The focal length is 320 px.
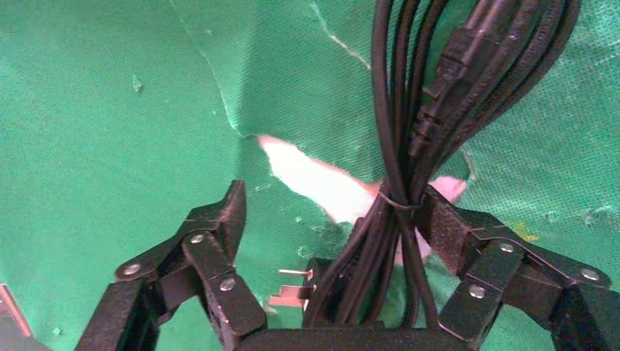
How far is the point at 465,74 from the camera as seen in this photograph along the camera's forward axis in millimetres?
103

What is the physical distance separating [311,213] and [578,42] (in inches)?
5.47

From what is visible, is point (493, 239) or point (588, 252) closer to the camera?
point (493, 239)

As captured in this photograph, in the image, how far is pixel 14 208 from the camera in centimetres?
27.9

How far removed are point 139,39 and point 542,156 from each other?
0.677 feet

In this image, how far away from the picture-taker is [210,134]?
184mm

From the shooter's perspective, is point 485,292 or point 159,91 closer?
point 485,292

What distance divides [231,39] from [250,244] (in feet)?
0.410

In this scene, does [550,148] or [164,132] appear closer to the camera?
[550,148]

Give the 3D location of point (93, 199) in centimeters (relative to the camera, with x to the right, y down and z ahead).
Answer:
(-16.6, 1.6, 24.1)

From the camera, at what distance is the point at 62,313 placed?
333mm

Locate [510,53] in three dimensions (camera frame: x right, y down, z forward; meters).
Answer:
(0.061, -0.039, 0.097)

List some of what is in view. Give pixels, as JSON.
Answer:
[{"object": "thick coiled power cord", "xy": [431, 102]}]

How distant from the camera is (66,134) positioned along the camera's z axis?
8.72 inches

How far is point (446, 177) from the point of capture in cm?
14.9

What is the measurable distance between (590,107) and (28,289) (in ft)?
1.578

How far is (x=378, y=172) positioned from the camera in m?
0.161

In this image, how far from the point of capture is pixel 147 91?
0.608 feet
